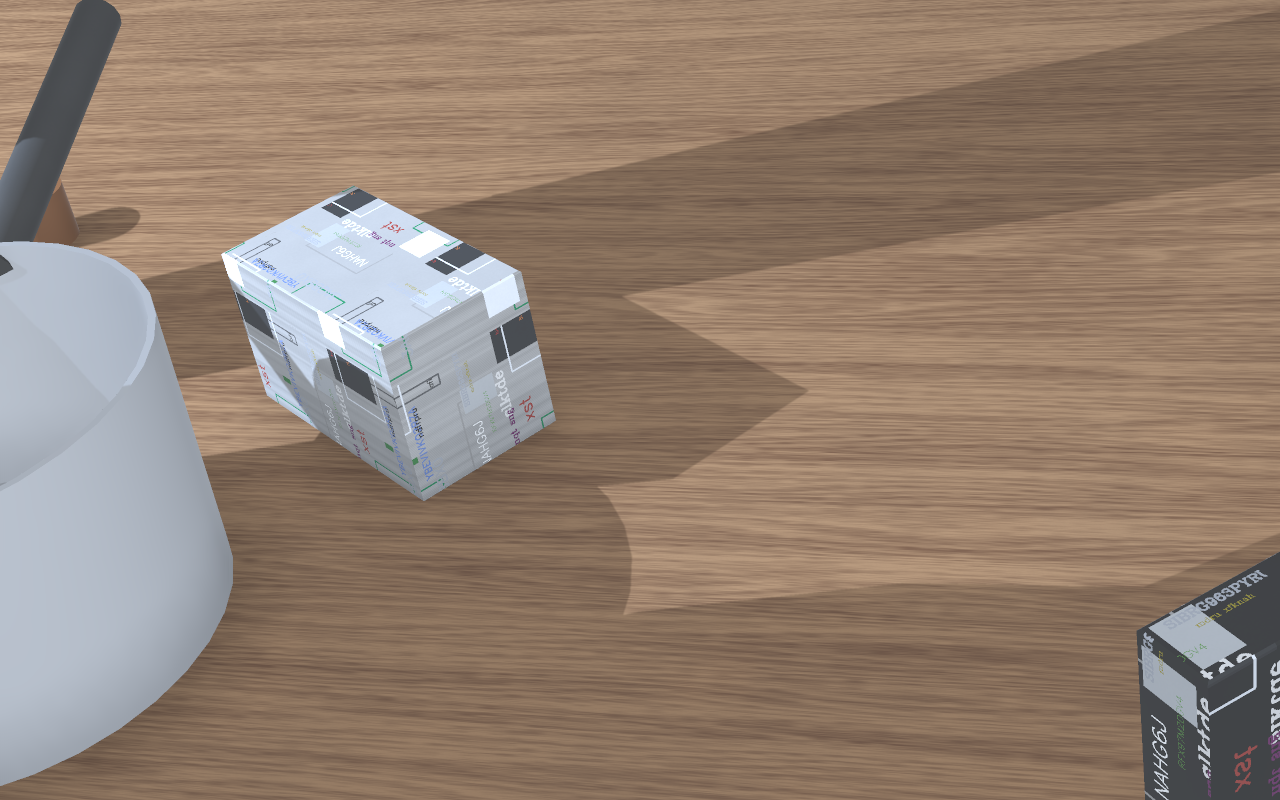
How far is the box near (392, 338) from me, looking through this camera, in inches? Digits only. 32.7
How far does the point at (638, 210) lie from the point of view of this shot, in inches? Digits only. 40.7
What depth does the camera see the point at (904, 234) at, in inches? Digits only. 38.4
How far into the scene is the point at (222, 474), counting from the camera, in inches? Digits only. 35.8
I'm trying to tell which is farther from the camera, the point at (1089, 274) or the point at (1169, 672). point at (1089, 274)
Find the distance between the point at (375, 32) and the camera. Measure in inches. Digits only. 49.5
